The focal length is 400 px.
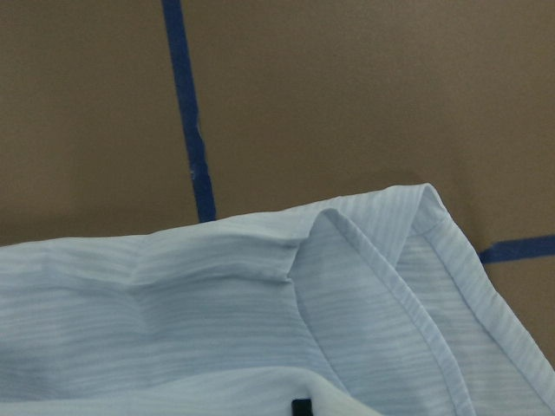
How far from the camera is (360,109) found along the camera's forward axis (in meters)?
0.195

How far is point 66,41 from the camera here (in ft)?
0.685

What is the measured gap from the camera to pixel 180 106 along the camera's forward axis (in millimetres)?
204

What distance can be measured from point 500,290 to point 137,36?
219mm

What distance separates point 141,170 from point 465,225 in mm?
161

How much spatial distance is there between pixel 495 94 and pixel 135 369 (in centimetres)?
21.9

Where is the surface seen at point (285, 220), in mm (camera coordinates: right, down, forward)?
(3, 7, 189)

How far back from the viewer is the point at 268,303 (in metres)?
0.194

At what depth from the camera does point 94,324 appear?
0.196 metres

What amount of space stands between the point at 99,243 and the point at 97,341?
0.160 feet

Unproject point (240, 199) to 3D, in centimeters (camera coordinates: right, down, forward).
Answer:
(-1.9, -0.3, 20.0)

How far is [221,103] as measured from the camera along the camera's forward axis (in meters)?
0.202

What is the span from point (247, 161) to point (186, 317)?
0.083m

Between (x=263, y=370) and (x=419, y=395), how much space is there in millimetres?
75

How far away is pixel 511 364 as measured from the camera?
19.0 centimetres

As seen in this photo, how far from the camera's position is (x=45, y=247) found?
192mm

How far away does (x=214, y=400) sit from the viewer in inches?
7.52

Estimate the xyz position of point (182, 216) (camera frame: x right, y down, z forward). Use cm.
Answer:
(-4.9, 0.5, 20.3)
